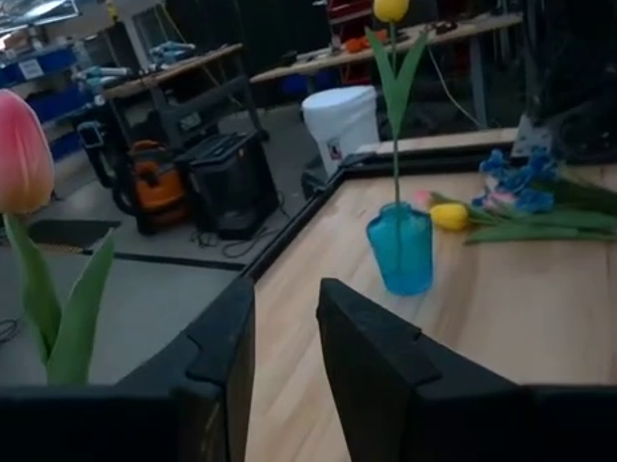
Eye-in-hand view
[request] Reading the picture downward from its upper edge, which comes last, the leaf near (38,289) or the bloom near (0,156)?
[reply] The leaf.
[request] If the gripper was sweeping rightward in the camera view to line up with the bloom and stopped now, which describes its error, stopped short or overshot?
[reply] Overshot.
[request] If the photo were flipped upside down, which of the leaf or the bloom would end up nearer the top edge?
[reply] The leaf.
